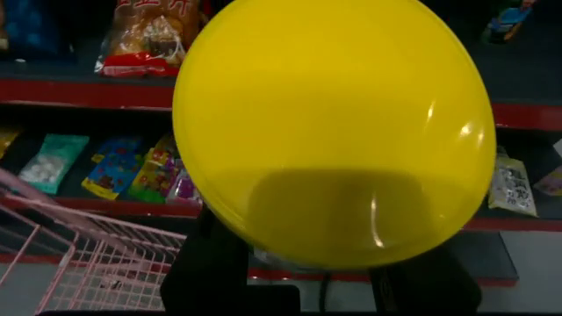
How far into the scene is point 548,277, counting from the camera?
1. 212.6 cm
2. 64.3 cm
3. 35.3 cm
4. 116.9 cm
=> 4.
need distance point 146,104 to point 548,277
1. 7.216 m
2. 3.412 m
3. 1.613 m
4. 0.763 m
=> 3.
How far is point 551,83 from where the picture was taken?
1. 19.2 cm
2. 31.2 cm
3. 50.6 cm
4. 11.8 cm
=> 3.
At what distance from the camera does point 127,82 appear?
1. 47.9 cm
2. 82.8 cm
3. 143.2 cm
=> 1.
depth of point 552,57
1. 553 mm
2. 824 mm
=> 1.
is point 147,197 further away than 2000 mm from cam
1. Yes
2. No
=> 2.
